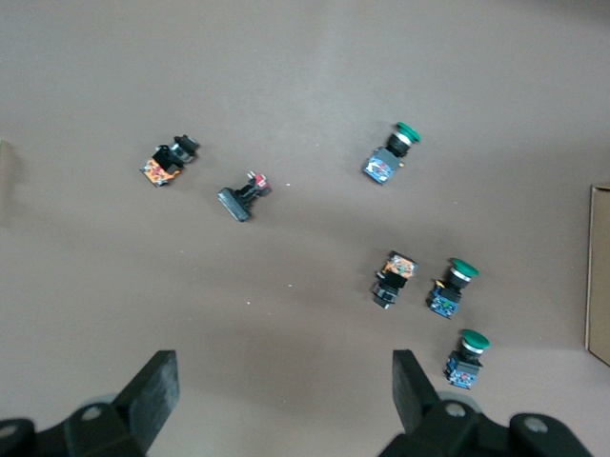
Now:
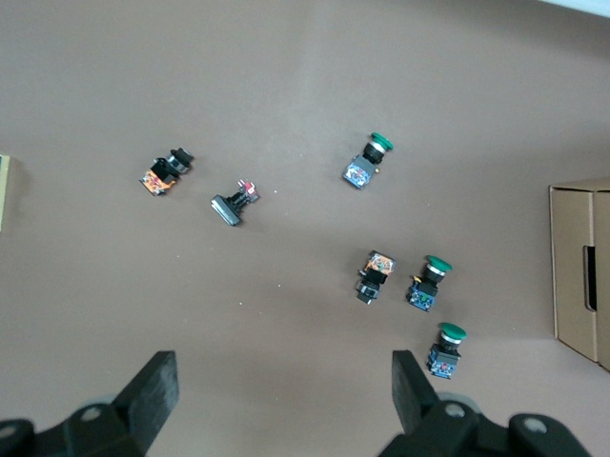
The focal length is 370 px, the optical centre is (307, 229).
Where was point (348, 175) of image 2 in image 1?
[369, 169]
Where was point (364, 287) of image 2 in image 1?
[382, 290]
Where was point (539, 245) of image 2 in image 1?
[576, 250]
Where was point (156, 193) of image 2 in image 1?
[158, 184]
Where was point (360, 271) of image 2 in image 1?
[378, 273]
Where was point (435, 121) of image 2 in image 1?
[467, 110]
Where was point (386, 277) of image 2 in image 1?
[406, 281]
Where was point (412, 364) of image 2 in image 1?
on the gripper
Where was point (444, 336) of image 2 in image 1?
[465, 345]
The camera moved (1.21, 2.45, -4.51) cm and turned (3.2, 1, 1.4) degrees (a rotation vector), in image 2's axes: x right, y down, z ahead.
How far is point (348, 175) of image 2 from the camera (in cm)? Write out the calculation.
In image 1: (369, 169)
Lens distortion: small
Corrected for the turn = (369, 169) rotated by (-3.2, -1, -1.4) degrees = (361, 189)
Parallax in y = 189 - 175 = 14 px
Pixels from centre = 189 - 229 = -40 px
Depth = (focal length * move down - pixels from centre * move ahead) / parallax = (370 * 2.45 - (-40) * (-4.51)) / 14 = (906.5 - 180.4) / 14 = 726.1 / 14 = 51.9 cm
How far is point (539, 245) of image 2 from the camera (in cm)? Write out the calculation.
In image 1: (576, 250)
Lens distortion: small
Corrected for the turn = (576, 250) rotated by (-3.2, -1, -1.4) degrees = (568, 264)
Parallax in x = 568 - 539 = 29 px
Pixels from centre = 568 - 307 = 261 px
Depth = (focal length * move right - pixels from centre * move ahead) / parallax = (370 * 1.21 - 261 * (-4.51)) / 29 = (447.7 - (-1177.11)) / 29 = 1624.81 / 29 = 56.0 cm
